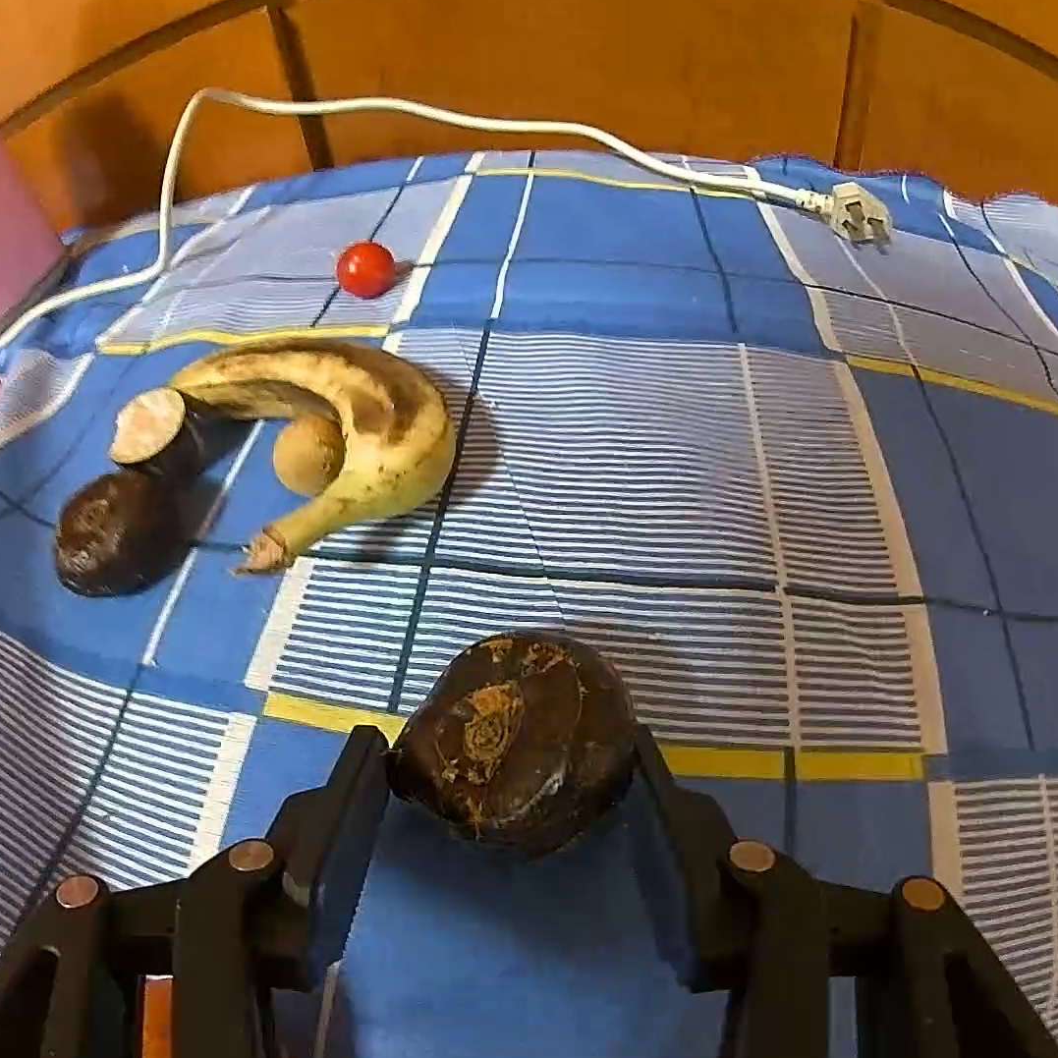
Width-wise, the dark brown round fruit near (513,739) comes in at 4.0 cm.
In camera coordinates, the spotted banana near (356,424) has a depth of 16.2 cm.
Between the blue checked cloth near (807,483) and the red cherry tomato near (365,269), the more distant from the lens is the red cherry tomato.
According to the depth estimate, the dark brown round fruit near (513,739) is 10.2 cm from the camera.
